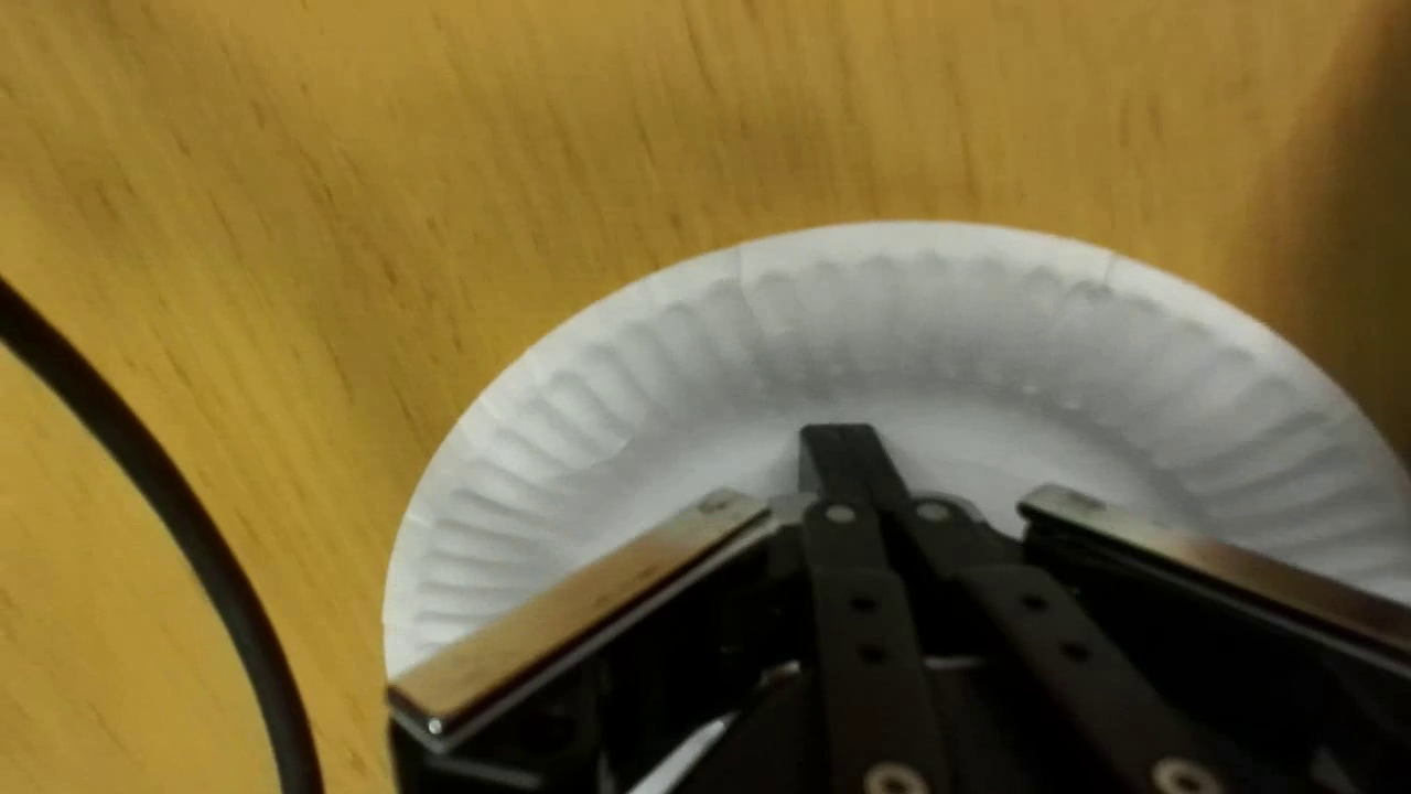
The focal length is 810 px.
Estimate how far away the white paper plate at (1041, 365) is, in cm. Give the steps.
Real size: about 17.6 cm
Edge pixels: (430, 463), (1344, 396)
Apparent size = sqrt((1344 - 430)^2 + (463 - 396)^2) = 916 px
Distance = focal length * real size / apparent size = 810 * 17.6 / 916 = 15.6 cm
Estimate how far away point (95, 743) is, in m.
0.245
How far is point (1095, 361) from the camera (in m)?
0.149
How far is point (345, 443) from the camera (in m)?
0.189
